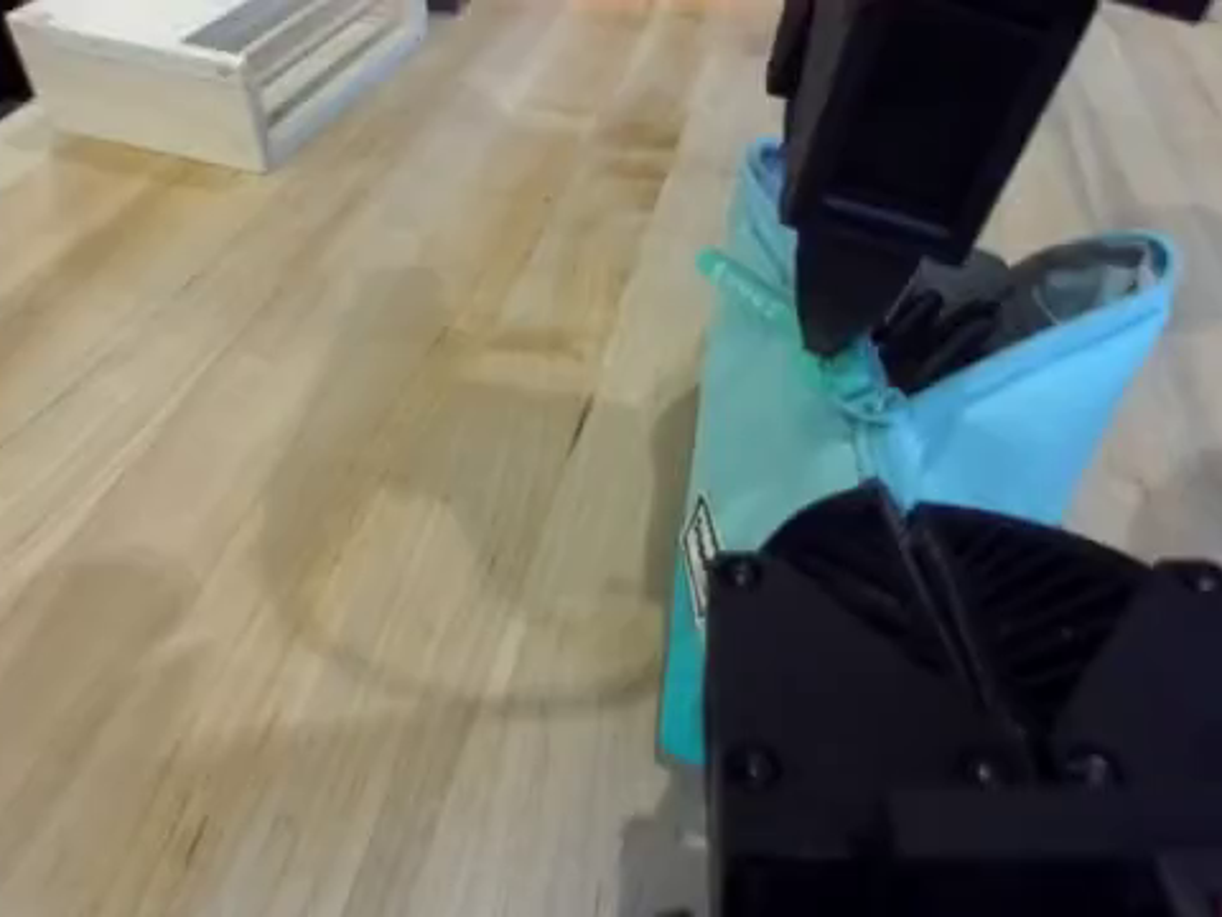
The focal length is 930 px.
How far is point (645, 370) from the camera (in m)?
0.38
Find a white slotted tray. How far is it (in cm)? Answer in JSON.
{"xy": [212, 64], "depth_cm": 40.9}
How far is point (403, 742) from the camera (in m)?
0.25
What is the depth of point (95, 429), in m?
0.32
